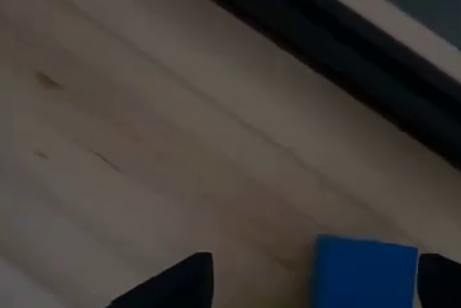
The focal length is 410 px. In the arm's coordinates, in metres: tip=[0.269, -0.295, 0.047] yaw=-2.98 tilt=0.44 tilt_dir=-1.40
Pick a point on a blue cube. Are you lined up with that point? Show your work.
Blue cube: pixel (365, 287)
Going straight down, the gripper lands at: (313, 262)
Error right in the picture ≈ 0.017 m
Error up in the picture ≈ -0.008 m
Picture right, in the arm's axes = (cos(yaw), sin(yaw)) = (cos(-2.98), sin(-2.98)) = (-0.987, -0.161)
Picture up, in the arm's axes = (-sin(yaw), cos(yaw)) = (0.161, -0.987)
Move = error right × picture right + error up × picture up = 0.017 × (-0.987, -0.161) + (-0.008) × (0.161, -0.987) = (-0.018, 0.005) m
Target = tip + move = (0.269, -0.295) + (-0.018, 0.005) = (0.251, -0.290) m
Length of the move = √((-0.018)² + 0.005²) = 0.019 m
Lined up (within 0.02 m)? 0.019 < 0.02, so yes
